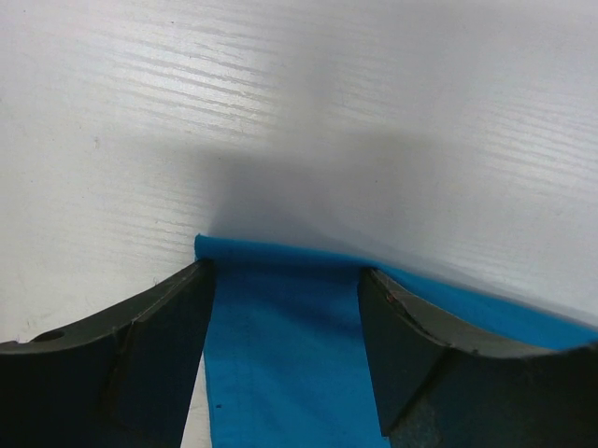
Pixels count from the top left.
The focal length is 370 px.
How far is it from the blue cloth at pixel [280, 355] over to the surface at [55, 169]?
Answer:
Looks like 4.8 in.
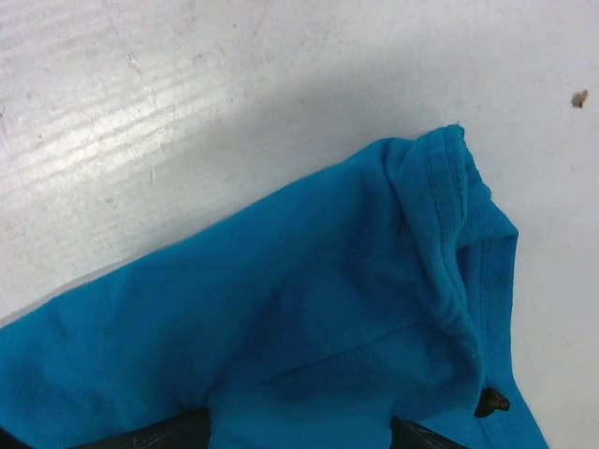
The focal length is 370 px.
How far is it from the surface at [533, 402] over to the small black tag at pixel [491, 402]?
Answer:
Looks like 1.6 in.
